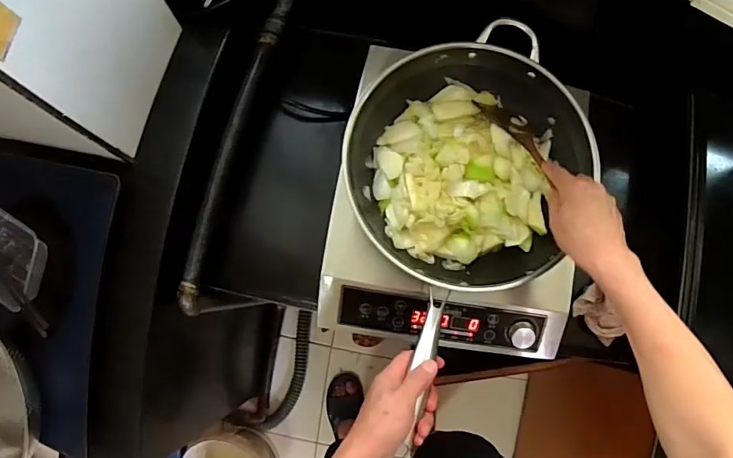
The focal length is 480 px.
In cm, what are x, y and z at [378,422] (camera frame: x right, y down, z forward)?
(0.6, 19.0, 45.1)

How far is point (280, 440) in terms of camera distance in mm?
1355

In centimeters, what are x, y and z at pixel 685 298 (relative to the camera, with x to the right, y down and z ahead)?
(47.7, 10.7, 60.8)

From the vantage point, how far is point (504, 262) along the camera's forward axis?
631 mm

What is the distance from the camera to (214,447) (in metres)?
1.220

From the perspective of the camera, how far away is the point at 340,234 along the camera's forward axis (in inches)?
26.00

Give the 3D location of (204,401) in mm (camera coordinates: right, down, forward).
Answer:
(-449, 445, 1179)

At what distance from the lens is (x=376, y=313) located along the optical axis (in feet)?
2.168

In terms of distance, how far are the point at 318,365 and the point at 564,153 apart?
1016 millimetres

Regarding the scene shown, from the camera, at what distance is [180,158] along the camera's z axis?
64.8 cm

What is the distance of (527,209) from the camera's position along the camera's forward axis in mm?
626

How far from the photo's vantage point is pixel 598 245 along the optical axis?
0.430m

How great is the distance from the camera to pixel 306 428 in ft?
4.414
